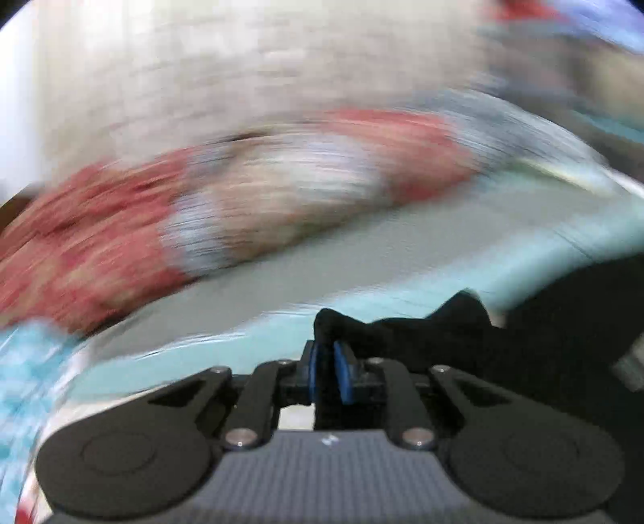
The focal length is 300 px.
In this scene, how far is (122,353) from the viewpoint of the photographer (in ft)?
1.345

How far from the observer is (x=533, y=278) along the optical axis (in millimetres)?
340

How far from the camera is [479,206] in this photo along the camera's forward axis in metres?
0.547

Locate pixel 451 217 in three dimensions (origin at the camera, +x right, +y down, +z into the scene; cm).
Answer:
(22.8, -11.2, 53.0)

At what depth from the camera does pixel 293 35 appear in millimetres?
874

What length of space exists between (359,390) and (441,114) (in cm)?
71.4

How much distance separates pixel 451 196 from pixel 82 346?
0.840 m

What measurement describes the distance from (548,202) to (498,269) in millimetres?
283

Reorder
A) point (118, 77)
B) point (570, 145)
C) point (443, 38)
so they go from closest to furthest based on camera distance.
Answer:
point (570, 145), point (118, 77), point (443, 38)

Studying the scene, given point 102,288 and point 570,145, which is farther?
point 570,145

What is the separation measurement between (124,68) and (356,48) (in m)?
0.959

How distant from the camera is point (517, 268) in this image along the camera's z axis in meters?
0.367

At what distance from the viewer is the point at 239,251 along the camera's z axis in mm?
521

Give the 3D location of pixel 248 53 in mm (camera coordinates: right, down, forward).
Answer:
(-309, -843, 867)

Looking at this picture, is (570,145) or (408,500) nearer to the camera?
(408,500)

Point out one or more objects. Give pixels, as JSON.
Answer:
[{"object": "black pants", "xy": [503, 347]}]

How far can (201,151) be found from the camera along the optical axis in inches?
29.52

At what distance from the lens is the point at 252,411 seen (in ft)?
0.228
